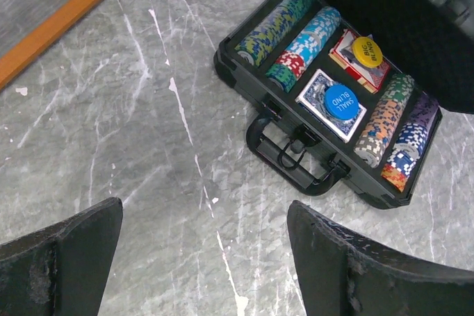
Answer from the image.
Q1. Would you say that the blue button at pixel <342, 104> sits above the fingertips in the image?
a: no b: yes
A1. b

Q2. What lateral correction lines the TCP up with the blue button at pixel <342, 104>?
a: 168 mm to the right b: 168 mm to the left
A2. a

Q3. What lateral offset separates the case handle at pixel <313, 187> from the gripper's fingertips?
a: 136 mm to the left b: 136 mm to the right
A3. b

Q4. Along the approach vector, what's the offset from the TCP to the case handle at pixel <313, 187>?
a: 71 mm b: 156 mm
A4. b

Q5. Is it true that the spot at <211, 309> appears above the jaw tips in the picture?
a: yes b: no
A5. b

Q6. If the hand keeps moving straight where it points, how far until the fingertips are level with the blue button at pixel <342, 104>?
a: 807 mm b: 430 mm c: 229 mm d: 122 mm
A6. c

